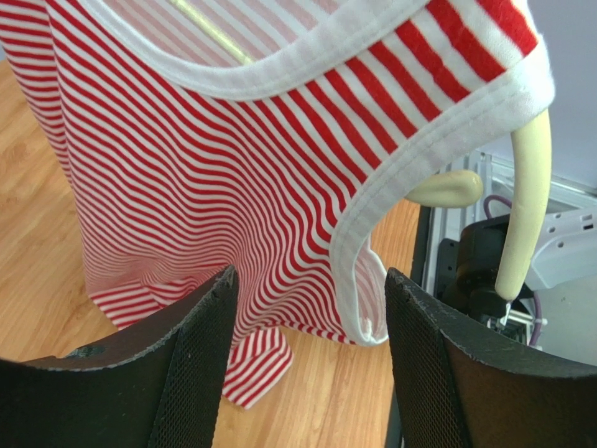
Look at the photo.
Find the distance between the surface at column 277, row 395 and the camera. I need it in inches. 17.0
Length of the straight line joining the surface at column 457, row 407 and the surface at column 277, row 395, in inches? 15.5
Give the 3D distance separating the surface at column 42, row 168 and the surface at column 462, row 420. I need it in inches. 24.6
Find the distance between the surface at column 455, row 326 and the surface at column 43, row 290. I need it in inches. 19.5
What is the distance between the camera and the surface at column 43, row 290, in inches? 18.2
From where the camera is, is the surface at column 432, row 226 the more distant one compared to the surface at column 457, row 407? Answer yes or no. yes
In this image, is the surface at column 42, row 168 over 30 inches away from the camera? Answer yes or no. no
